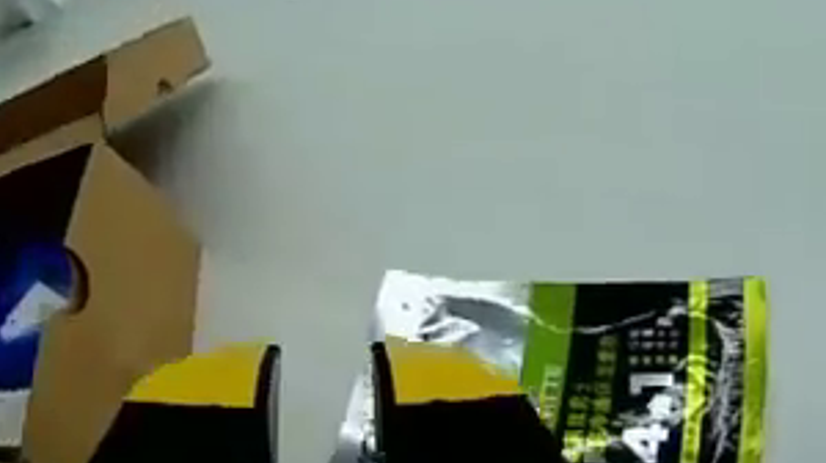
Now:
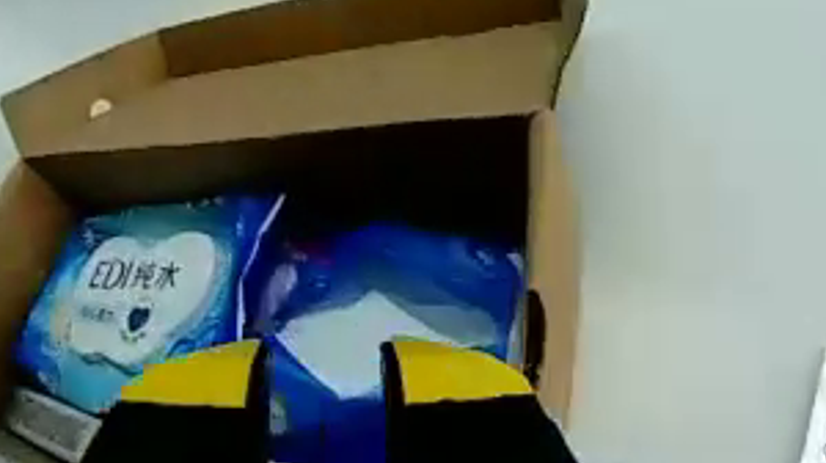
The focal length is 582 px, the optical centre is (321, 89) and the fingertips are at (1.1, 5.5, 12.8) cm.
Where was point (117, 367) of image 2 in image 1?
out of view
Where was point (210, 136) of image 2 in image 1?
out of view
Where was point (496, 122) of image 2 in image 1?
[72, 158]
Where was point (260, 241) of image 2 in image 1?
out of view
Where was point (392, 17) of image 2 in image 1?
[71, 103]
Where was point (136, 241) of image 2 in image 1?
out of view
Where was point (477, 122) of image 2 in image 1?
[63, 160]
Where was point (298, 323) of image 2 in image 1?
[11, 318]
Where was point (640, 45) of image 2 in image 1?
[263, 82]
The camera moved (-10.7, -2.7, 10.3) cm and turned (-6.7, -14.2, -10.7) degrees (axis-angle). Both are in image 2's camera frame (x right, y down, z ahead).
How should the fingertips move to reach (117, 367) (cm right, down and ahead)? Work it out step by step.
Match in image 1: out of view, so can't triangulate
Depth by eye ≈ 23.4 cm
Right of the camera ≈ -9.4 cm
Down from the camera ≈ 12.8 cm
From the fingertips = (right, down, depth) − fingertips = (-9.4, 12.8, 23.4) − (1.1, 5.5, 12.8) = (-10.5, 7.3, 10.6) cm
Between the fingers? no
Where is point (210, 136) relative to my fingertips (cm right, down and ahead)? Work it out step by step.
Match in image 1: out of view, so can't triangulate
Depth by eye ≈ 24.5 cm
Right of the camera = (x − centre x) × depth ÷ focal length = (210 − 321) × 24.5 ÷ 582 = -4.7 cm
Down from the camera = (y − centre y) × depth ÷ focal length = (136 − 89) × 24.5 ÷ 582 = 2.0 cm
From the fingertips = (right, down, depth) − fingertips = (-4.7, 2.0, 24.5) − (1.1, 5.5, 12.8) = (-5.8, -3.5, 11.7) cm
Between the fingers? no
